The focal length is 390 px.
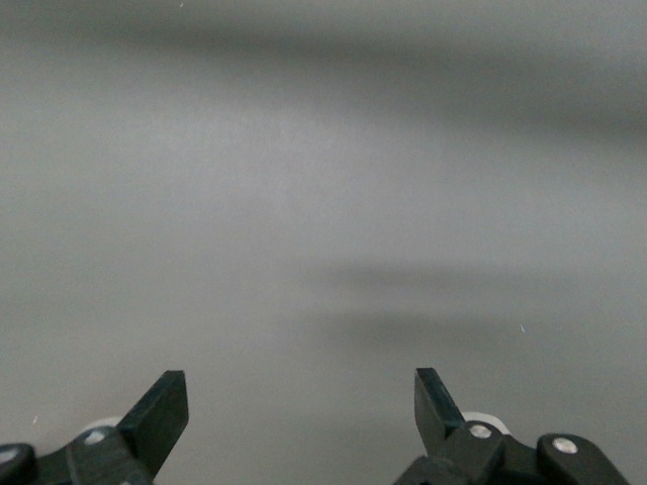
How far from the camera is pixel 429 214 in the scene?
529mm

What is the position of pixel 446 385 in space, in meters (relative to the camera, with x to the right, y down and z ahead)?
(0.173, 0.200, 0.564)

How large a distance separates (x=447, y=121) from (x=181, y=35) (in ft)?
1.190

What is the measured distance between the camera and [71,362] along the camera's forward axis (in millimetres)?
570

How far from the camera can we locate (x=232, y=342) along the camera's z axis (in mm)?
561

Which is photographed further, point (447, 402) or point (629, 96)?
point (629, 96)

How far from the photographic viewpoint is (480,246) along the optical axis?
0.534 metres

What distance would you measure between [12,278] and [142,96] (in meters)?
0.319

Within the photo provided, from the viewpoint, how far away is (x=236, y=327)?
55.8 cm

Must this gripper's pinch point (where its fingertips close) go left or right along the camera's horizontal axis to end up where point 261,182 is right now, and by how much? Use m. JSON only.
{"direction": "left", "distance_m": 0.077}

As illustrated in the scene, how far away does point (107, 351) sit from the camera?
566 mm

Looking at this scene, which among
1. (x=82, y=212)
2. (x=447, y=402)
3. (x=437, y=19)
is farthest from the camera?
(x=82, y=212)

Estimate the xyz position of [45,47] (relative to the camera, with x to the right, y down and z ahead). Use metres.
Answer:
(-0.366, -0.259, 0.507)

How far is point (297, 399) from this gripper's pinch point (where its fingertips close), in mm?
439

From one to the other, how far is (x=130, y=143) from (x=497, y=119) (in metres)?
0.488

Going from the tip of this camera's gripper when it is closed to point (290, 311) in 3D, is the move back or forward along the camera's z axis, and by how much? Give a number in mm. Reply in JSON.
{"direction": "forward", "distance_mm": 388}

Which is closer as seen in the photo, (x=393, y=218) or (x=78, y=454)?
(x=78, y=454)

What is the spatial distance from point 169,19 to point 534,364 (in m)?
0.682

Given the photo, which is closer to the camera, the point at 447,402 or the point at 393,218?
the point at 447,402

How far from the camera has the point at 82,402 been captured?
57.8 cm

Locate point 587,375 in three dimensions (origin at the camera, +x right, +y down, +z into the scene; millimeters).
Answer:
(376, 185, 558)

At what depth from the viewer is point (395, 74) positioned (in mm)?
505

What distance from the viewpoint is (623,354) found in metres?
0.553

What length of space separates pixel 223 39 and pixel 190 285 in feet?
1.084

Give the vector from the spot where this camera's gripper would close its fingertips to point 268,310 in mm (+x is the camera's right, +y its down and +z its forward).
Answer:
(-72, 28, 389)

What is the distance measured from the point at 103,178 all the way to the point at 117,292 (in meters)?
0.160

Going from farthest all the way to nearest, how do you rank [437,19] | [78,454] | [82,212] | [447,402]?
[82,212]
[437,19]
[447,402]
[78,454]
